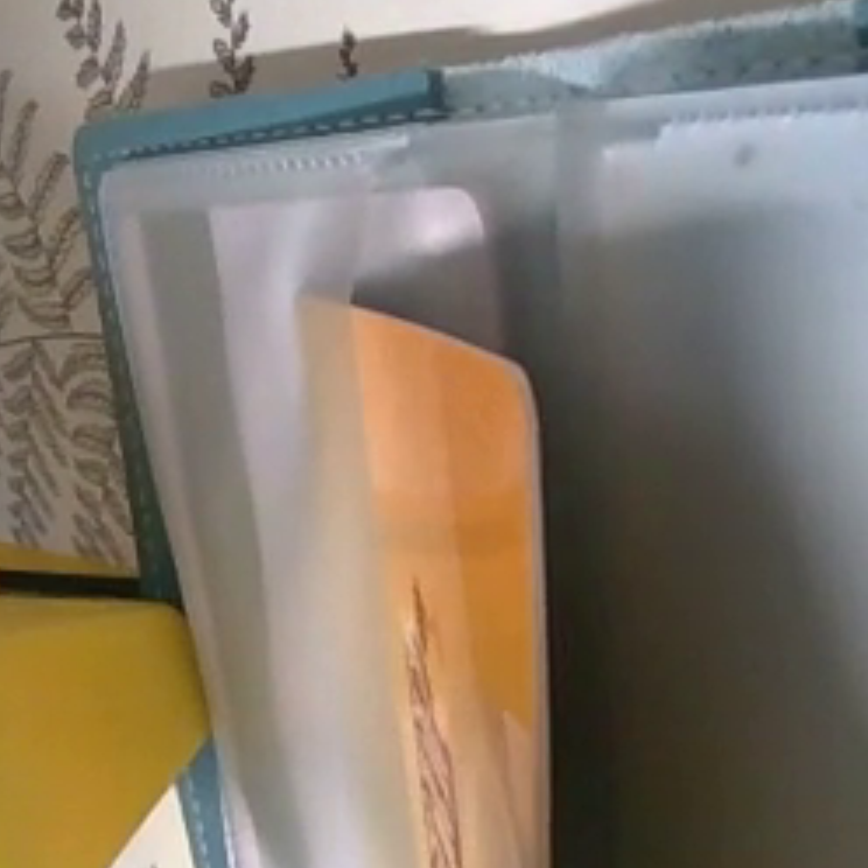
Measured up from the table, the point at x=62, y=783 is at 2.5 cm.
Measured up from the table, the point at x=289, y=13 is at 0.0 cm.
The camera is 7.1 cm above the table.
